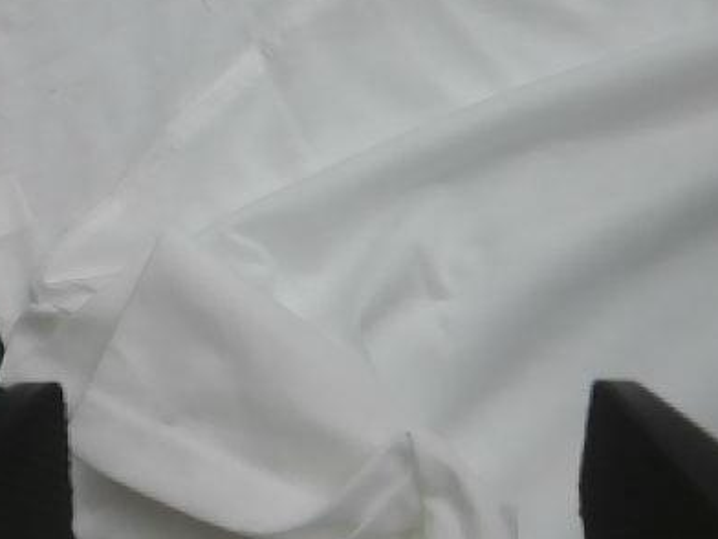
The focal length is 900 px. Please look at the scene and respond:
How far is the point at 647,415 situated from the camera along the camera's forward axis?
0.11m

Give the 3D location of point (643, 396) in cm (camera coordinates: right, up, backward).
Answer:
(3.5, -1.5, -11.4)

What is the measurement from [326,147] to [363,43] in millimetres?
45

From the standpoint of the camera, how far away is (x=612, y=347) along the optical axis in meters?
0.32

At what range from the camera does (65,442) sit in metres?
0.12

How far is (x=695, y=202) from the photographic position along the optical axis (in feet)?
1.09

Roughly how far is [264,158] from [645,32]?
153 millimetres

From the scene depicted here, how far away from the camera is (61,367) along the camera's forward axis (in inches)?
12.03

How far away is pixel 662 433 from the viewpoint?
102 millimetres

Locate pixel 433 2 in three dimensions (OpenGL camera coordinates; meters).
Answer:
(0.029, 0.103, -0.345)

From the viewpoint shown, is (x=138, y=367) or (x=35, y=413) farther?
(x=138, y=367)

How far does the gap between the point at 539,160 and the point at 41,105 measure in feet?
0.60

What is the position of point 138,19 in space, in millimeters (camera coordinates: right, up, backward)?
(-84, 95, -336)

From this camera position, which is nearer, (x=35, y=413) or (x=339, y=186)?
(x=35, y=413)

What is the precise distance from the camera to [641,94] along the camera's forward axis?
1.118 feet

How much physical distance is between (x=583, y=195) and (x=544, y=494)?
105 millimetres

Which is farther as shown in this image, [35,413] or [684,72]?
[684,72]

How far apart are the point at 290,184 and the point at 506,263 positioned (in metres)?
0.08

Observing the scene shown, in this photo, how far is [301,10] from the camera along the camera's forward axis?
0.34m

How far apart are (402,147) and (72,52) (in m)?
0.13

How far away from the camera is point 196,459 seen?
0.992 feet
